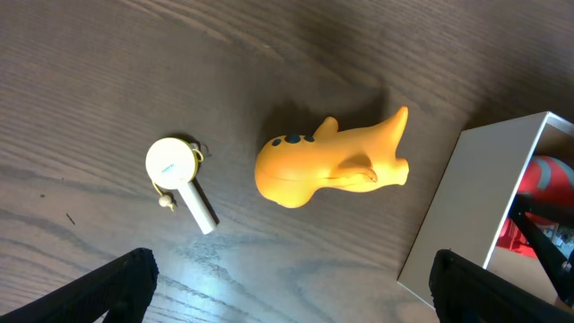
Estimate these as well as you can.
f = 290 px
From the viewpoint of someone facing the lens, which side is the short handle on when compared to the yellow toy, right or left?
Right
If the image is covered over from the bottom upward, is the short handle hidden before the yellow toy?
Yes
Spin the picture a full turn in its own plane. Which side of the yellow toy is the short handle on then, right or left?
Left
